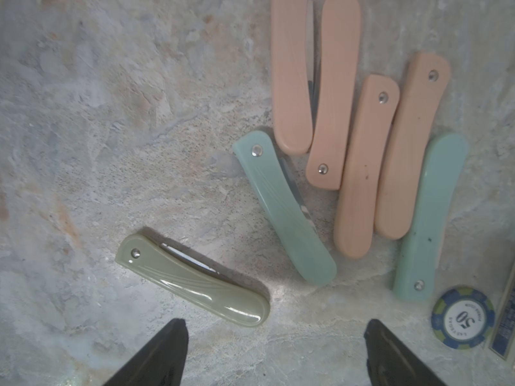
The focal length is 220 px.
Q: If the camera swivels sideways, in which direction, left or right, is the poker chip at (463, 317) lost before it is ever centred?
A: left
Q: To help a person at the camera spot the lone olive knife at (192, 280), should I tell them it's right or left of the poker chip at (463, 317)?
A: left
